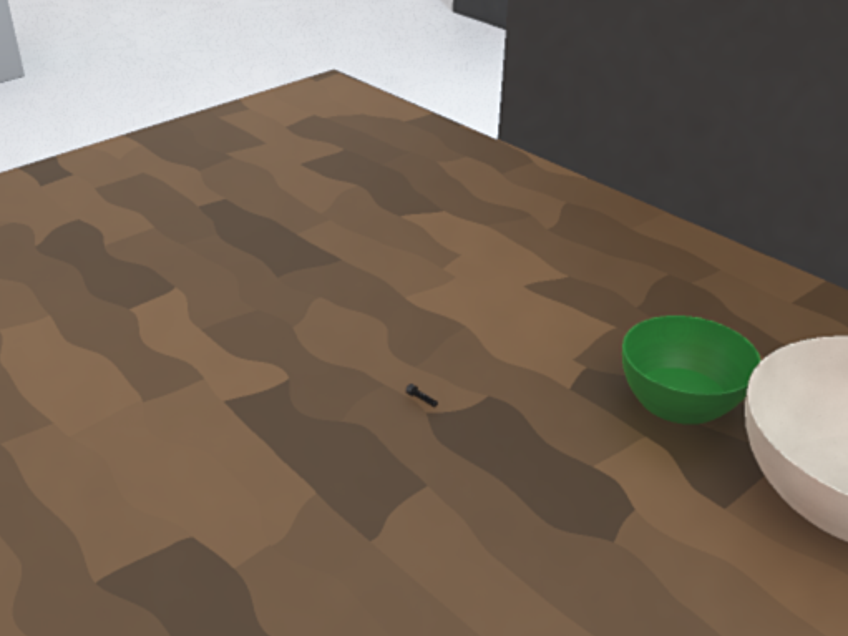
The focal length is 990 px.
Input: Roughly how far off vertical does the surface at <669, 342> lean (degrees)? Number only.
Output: 23
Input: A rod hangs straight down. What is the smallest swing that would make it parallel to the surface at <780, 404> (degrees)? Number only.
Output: 34
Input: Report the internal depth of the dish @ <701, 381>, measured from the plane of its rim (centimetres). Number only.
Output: 3.3
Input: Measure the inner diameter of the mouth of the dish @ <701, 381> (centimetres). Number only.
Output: 8.3
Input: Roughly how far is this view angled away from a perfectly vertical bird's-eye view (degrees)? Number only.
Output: 56
